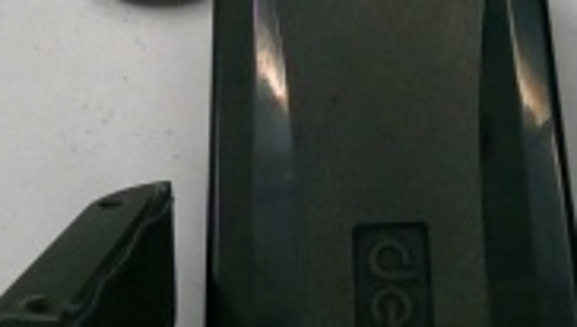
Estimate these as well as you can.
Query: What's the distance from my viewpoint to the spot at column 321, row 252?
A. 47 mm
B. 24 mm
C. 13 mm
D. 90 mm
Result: D
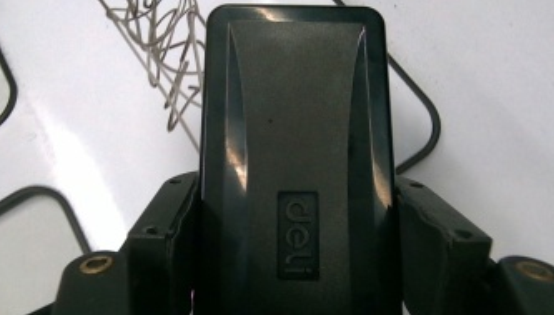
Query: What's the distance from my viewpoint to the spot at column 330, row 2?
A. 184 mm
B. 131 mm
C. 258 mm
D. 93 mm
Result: A
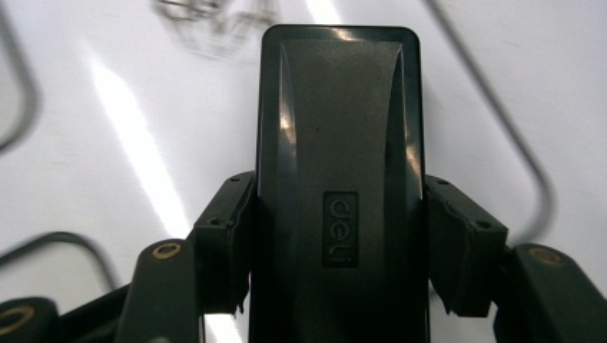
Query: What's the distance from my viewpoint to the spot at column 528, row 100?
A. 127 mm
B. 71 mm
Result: A
